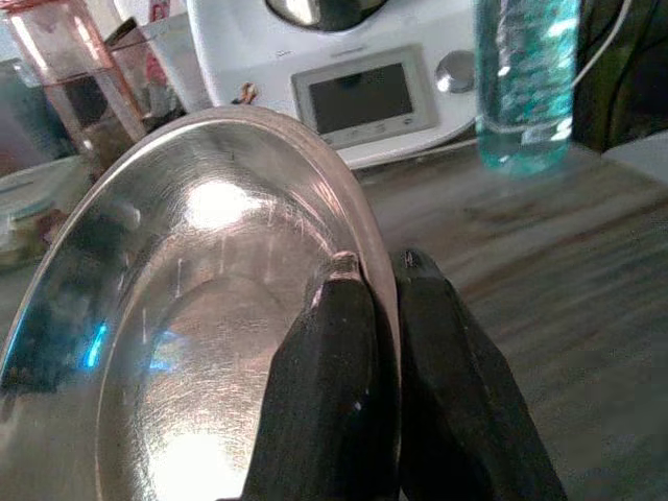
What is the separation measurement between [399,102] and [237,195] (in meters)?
0.261

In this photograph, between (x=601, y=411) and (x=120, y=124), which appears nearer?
(x=601, y=411)

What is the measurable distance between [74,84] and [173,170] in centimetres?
39.2

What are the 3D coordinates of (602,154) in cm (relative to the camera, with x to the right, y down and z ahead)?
(19.8, -6.5, 30.7)

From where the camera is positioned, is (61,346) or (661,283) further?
(661,283)

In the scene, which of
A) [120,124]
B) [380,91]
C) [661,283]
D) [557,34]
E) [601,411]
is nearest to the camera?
[601,411]

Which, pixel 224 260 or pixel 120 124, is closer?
pixel 224 260

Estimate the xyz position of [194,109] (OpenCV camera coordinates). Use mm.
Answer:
(-177, -173, 540)

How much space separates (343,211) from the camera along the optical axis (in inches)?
3.49

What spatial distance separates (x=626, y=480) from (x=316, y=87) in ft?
1.128

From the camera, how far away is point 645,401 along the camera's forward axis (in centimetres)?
15.3

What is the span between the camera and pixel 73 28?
0.423 meters

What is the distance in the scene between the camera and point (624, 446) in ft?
0.466

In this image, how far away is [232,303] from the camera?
14.6 cm

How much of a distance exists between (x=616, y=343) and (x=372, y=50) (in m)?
0.306

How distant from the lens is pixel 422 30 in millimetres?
372

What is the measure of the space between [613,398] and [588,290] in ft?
0.202

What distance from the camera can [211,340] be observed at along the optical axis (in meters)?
0.145

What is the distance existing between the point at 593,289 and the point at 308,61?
0.300m

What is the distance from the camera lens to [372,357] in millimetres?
62

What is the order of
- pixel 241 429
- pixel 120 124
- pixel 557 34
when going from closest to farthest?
pixel 241 429
pixel 557 34
pixel 120 124

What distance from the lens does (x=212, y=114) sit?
128mm

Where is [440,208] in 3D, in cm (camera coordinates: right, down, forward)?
(7.7, -2.6, 30.3)
